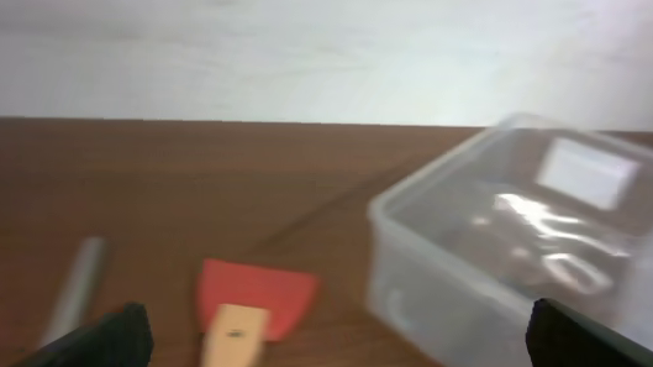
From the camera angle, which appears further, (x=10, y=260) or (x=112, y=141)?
(x=112, y=141)

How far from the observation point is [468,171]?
0.392 metres

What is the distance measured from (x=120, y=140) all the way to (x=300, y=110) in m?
0.254

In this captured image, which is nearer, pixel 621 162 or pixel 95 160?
pixel 621 162

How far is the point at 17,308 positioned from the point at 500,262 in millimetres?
406

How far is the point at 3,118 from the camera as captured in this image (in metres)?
0.555

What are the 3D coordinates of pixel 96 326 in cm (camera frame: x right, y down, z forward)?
(-4.4, 2.8, 7.9)

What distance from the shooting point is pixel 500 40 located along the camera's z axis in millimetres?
608

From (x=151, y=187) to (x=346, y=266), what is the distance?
236 millimetres

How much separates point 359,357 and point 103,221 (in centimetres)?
27.2

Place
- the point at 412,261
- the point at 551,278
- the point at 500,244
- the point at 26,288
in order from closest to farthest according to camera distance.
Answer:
the point at 412,261
the point at 26,288
the point at 551,278
the point at 500,244

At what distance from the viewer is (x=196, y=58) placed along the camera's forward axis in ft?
1.845

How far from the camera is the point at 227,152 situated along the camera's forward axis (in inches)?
20.81

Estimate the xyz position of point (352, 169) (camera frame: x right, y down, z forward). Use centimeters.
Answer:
(3.4, -1.8, 52.0)

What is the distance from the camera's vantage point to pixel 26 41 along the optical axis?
20.58 inches

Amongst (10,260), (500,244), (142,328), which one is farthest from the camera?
(500,244)

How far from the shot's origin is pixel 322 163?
1.724ft

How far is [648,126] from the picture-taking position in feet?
2.429

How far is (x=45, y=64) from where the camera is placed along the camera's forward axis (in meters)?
0.539

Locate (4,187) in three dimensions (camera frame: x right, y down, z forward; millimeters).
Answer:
(-331, 4, 421)

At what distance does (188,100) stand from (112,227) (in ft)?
0.870

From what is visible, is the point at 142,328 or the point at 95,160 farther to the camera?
the point at 95,160

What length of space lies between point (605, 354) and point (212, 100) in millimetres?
592
